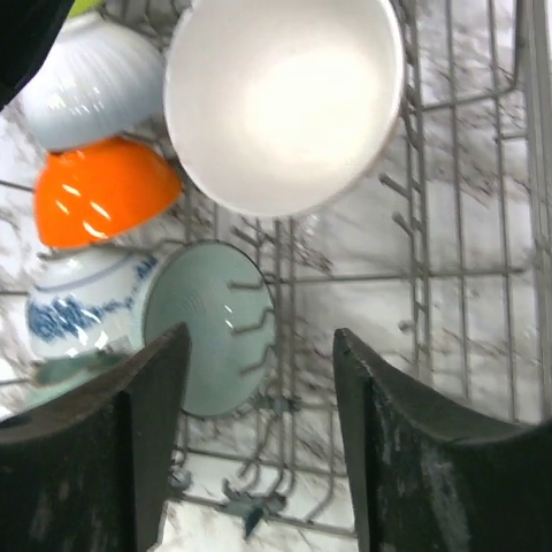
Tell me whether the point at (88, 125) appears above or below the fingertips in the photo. above
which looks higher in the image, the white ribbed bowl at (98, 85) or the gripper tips the white ribbed bowl at (98, 85)
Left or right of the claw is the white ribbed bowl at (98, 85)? left
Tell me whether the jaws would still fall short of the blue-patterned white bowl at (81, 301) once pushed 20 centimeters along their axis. no
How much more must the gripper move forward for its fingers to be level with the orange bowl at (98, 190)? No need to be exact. roughly 17 centimeters
